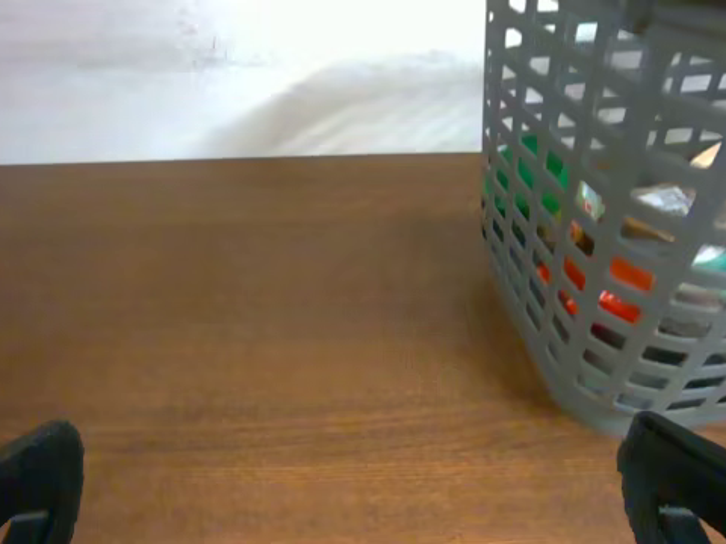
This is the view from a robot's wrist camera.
For pixel (318, 256) and pixel (210, 339), whose distance to the camera is larger?
pixel (318, 256)
Pixel (229, 139) vs pixel (333, 497): is the first one nearer the camera? Answer yes or no.
no
Looking at this photo, what's the depth of pixel (233, 159)? Use inches.
~25.0in
How far off is pixel (442, 192) from whoever took this picture? Use inches.
~21.9in
How far from the camera would you say pixel (493, 106) is? Use inches.
~13.1in
